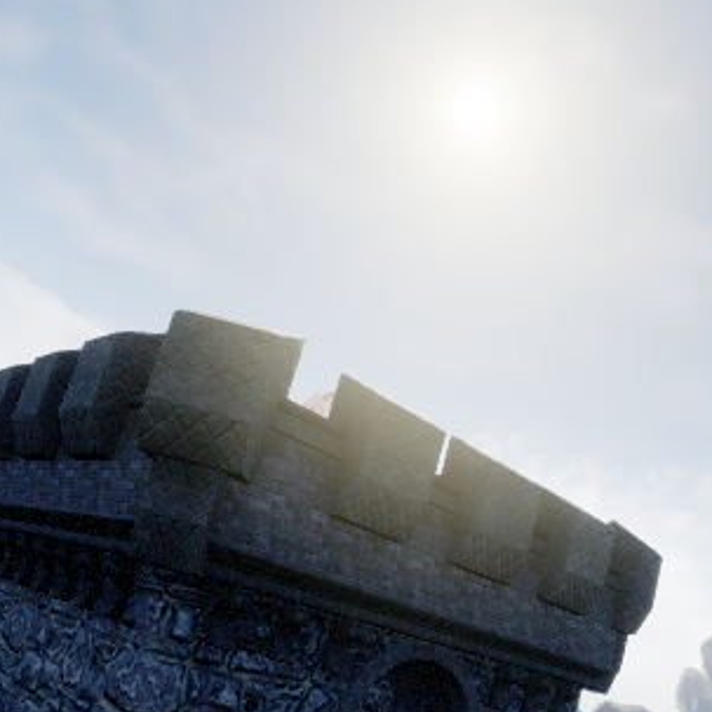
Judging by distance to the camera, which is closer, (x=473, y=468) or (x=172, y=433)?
(x=172, y=433)

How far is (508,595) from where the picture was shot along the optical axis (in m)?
12.7

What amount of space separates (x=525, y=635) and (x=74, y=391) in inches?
339

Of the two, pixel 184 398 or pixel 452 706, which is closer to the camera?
pixel 184 398

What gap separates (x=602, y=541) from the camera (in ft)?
45.0

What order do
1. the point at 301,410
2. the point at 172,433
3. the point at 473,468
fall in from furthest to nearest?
the point at 473,468 → the point at 301,410 → the point at 172,433

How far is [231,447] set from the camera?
30.8 ft

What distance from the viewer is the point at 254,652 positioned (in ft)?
33.1

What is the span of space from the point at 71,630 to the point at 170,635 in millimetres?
2442

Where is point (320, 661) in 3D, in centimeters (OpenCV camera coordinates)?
(-54, 461, 1071)

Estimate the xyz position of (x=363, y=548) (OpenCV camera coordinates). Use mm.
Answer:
(111, 2900, 10853)

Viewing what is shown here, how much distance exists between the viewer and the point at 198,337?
984 cm

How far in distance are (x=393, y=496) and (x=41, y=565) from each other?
6591mm

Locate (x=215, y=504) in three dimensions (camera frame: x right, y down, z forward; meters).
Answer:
(-1.73, 1.90, 9.37)

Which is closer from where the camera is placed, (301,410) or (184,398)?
(184,398)

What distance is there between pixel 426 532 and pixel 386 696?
6.92 m

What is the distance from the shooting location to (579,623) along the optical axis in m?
13.9

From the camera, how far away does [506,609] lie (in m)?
12.6

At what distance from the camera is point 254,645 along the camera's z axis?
1011 cm

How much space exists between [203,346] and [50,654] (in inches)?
219

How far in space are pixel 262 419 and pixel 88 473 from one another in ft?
11.8

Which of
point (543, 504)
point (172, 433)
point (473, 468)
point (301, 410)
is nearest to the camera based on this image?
point (172, 433)

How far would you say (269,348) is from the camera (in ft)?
31.8
